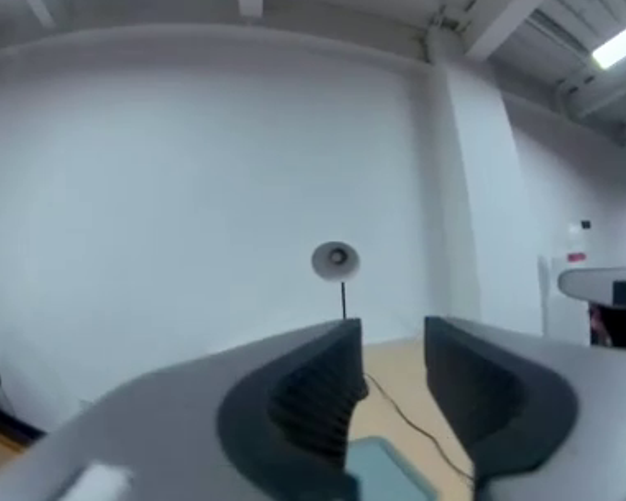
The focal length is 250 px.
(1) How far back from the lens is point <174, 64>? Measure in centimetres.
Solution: about 111.3 cm
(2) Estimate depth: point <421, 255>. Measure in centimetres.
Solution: about 122.4 cm
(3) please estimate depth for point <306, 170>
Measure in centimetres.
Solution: about 118.4 cm
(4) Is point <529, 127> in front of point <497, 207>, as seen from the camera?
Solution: no
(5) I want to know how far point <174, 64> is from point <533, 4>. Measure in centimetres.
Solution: about 210.0 cm
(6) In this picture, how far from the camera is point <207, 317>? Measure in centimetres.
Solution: about 108.8 cm
